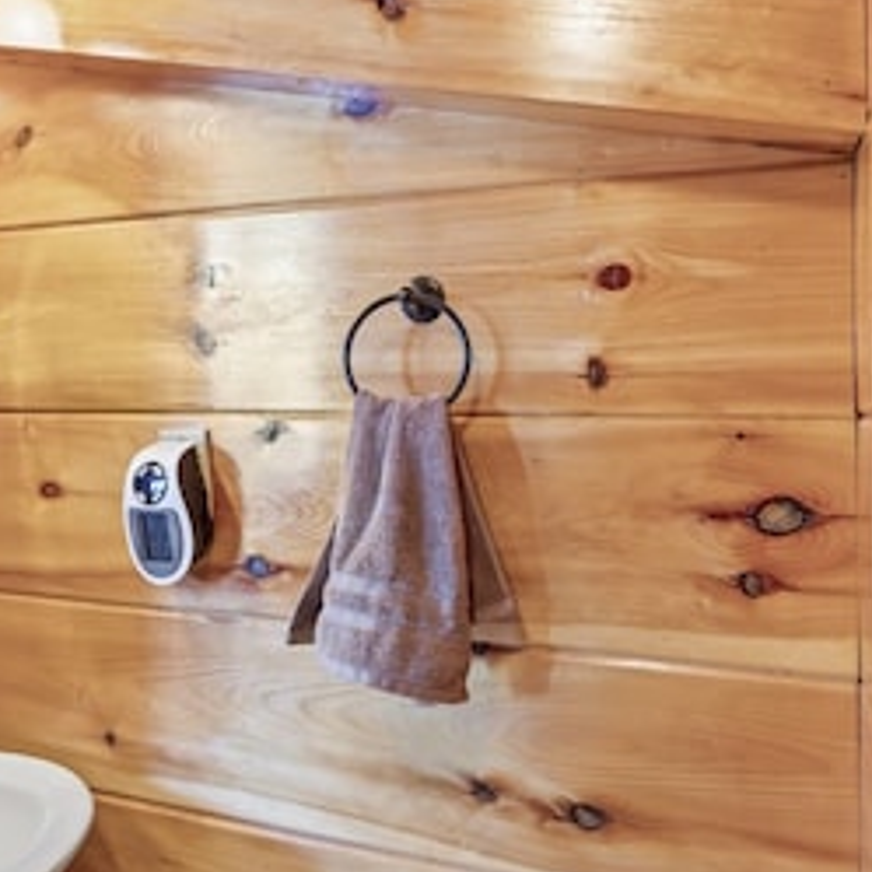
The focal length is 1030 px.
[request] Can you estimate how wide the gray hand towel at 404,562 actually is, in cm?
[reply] ~18.7 centimeters
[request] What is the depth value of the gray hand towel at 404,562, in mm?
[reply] ~1057 millimeters
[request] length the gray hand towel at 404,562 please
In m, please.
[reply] ~0.303 meters
